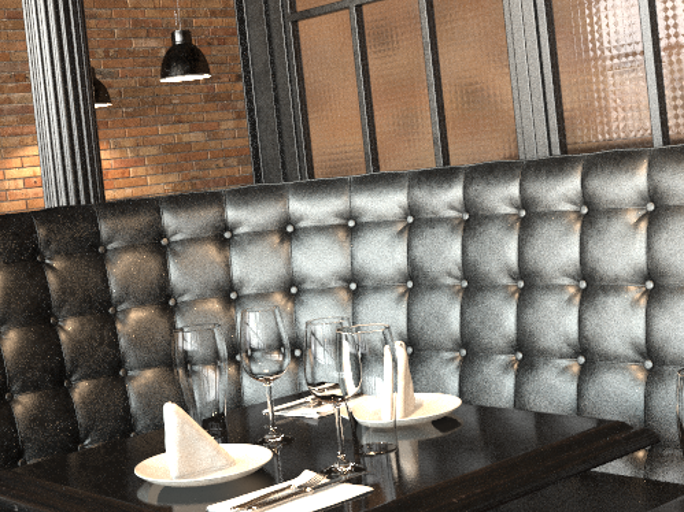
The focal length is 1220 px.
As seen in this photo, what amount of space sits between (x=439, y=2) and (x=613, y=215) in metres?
1.18

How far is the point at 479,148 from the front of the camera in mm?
3692

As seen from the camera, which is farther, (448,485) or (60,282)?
(60,282)

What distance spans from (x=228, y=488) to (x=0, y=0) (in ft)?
22.2

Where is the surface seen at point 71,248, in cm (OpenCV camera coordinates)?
(-75, -2, 332)

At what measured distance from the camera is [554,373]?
291 cm

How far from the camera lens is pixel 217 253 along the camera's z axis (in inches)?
135

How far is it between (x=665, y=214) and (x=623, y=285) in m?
0.19

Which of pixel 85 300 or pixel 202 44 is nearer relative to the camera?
pixel 85 300

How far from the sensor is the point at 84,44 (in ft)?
12.7

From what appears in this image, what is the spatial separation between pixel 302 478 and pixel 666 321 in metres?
1.10

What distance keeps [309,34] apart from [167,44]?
4.97m

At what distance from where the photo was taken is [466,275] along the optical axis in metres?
3.14

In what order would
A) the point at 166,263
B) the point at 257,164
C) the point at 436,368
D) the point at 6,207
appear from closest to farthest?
the point at 436,368 → the point at 166,263 → the point at 257,164 → the point at 6,207

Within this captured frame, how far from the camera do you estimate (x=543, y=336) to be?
2933mm

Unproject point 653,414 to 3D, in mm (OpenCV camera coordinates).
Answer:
(669, 340, 2709)

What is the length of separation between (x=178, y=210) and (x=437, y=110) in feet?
2.93

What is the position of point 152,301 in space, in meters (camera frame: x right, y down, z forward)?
(-0.53, 0.13, 3.39)

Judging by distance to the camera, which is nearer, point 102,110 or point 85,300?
point 85,300

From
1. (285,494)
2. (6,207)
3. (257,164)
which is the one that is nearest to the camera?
(285,494)

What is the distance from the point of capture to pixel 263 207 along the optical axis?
11.3ft

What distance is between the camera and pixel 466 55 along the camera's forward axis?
3676 mm

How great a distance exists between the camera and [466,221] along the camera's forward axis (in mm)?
3163
